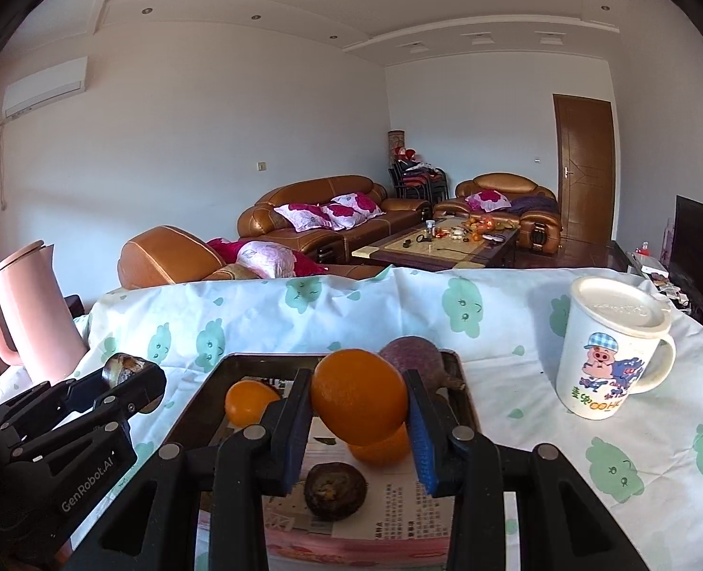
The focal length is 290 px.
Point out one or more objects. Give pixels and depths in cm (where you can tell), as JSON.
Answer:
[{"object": "tray", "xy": [201, 393], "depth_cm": 19.7}, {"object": "lid", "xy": [621, 304]}, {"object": "banana", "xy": [123, 364], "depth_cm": 12.8}]

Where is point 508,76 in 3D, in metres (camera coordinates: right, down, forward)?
(2.200, -3.023, 2.896)

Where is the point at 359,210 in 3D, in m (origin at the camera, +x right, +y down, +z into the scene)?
(0.080, -0.781, 2.959)

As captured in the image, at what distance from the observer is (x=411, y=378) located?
0.106 meters

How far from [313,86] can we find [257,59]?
844 millimetres

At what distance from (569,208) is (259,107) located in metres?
4.105

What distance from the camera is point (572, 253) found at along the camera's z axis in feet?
9.028

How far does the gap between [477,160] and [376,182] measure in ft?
5.077

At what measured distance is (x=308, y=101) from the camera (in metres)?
2.968

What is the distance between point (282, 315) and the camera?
1.025ft

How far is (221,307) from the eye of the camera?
33.0cm

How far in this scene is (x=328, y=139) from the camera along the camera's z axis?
131.00 inches

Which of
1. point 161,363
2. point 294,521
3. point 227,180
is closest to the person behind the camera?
point 294,521

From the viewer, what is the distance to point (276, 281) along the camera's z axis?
0.341 m

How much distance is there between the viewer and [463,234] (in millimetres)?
1885

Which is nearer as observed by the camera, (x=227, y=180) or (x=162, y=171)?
(x=162, y=171)

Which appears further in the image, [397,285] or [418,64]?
[418,64]

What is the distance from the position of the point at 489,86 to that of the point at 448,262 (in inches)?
140.91
